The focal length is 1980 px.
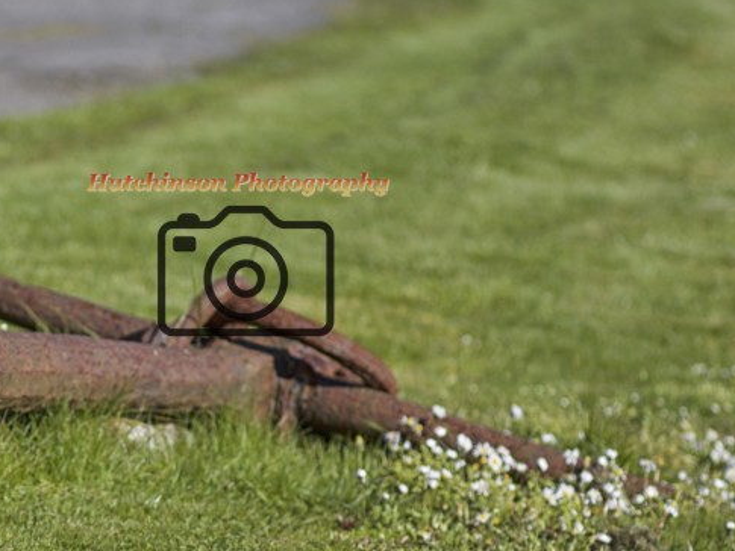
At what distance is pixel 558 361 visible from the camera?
632 cm

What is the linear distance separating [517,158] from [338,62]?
310 centimetres

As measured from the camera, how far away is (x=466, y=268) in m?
7.51

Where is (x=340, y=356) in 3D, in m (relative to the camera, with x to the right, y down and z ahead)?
(-0.06, 0.19, 4.64)

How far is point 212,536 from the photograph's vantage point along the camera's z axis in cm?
428

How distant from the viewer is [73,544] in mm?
4154

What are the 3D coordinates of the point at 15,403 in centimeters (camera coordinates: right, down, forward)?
(-75, 28, 421)

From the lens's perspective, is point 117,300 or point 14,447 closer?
point 14,447

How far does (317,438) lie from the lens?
4.86 m

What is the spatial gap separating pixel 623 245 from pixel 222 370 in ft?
12.6

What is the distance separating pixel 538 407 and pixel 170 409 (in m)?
1.40

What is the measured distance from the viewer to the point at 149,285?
6.77 meters

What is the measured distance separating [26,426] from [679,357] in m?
2.68

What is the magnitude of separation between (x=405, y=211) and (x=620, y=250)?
38.1 inches

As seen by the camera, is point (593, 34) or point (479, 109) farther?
point (593, 34)

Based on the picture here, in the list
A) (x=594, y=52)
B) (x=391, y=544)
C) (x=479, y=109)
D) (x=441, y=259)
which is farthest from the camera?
(x=594, y=52)

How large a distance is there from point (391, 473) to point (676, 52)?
9.63 m

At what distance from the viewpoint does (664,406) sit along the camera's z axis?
588 centimetres

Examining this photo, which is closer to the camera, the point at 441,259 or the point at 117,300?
the point at 117,300

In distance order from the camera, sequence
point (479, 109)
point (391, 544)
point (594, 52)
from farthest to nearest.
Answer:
point (594, 52)
point (479, 109)
point (391, 544)

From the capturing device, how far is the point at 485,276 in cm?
741

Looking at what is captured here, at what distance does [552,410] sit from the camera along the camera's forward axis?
5.57 meters

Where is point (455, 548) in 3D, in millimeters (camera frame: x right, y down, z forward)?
(191, 597, 4348)
